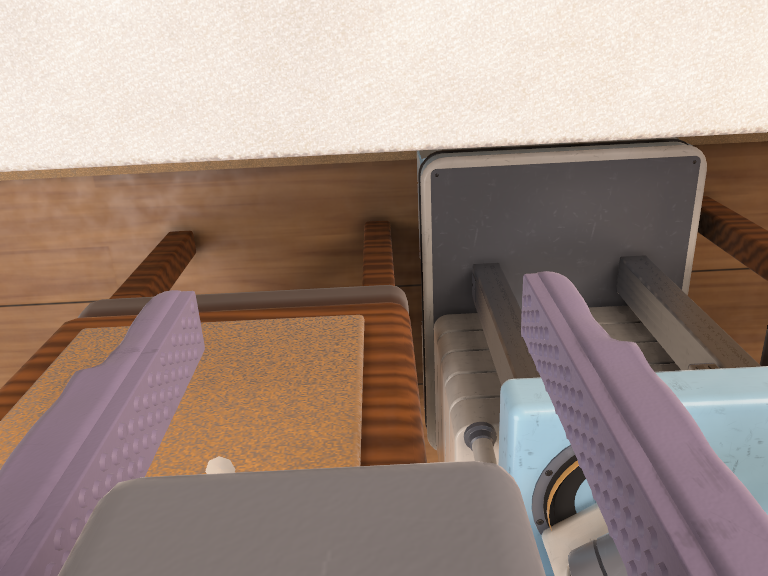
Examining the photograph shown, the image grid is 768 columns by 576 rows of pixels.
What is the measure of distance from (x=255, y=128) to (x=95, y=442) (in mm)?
657

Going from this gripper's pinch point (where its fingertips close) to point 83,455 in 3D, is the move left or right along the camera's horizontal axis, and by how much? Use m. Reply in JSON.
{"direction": "left", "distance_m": 0.042}

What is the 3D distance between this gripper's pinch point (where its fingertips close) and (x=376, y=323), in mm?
816

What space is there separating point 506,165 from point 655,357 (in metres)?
0.448

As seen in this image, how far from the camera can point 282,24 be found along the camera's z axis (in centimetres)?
68.6

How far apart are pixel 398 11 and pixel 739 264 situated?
4.188 ft

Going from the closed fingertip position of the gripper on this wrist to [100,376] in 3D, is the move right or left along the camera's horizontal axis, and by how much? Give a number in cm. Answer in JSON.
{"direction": "left", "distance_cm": 4.8}

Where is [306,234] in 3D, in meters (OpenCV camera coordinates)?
(-0.182, -0.126, 1.565)

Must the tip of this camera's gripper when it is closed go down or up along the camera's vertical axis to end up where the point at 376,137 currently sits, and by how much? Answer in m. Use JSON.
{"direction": "up", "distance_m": 0.172}

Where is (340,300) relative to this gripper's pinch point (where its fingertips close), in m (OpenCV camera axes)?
(-0.066, 0.015, 0.931)

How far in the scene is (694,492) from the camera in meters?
0.090

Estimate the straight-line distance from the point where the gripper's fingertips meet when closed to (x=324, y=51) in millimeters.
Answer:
589

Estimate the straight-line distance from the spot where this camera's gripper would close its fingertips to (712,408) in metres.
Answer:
0.403

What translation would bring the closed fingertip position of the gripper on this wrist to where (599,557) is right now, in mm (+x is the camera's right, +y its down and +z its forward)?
(141, 163, 250)

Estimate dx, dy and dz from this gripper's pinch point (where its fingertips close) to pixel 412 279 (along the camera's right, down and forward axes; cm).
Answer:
(7.5, -2.7, 144.6)

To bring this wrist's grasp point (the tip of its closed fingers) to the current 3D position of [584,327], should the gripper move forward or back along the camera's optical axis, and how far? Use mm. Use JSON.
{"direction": "back", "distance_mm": 33}

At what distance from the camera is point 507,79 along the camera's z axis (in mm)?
711

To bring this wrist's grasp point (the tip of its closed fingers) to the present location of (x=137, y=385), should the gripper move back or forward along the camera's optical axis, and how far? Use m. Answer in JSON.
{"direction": "back", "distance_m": 0.044}

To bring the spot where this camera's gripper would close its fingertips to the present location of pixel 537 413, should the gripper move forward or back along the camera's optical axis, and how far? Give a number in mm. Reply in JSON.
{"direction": "forward", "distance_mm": 312}

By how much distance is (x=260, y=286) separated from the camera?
1615mm
